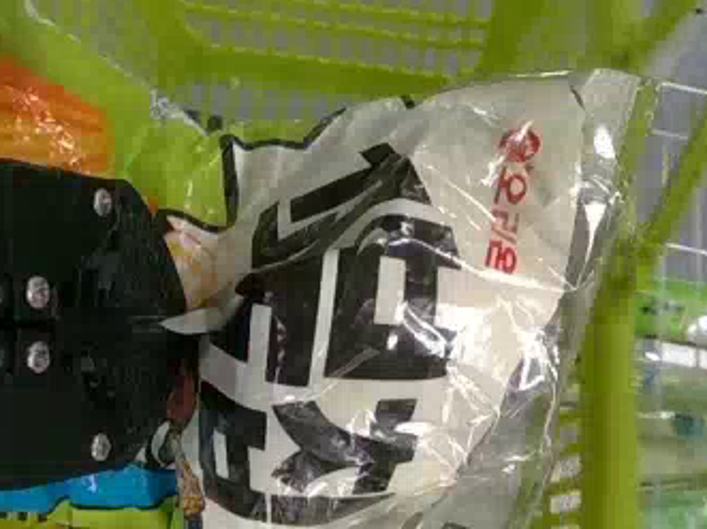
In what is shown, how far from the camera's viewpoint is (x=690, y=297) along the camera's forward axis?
0.710m

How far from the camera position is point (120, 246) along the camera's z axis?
165mm

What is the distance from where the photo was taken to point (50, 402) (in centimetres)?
14.4

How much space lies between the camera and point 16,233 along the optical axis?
13.7 cm

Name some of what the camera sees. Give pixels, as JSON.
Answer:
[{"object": "green-and-white snack bag", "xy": [340, 301]}]
